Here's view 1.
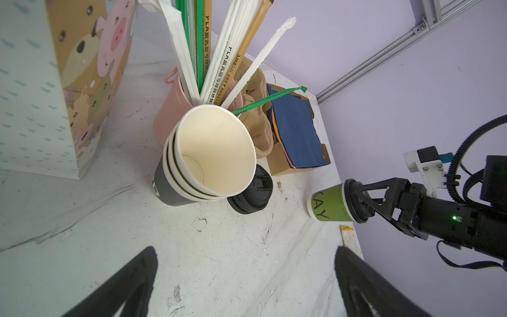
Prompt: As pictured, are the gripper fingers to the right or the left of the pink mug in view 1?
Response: right

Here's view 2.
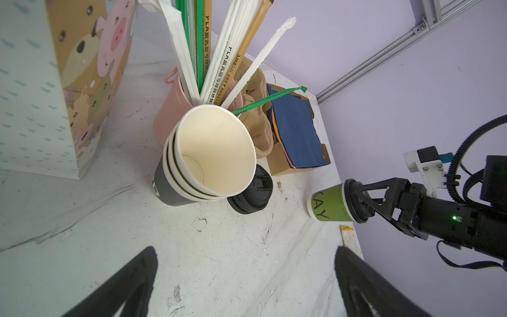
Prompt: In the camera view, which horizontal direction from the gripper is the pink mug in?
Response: left

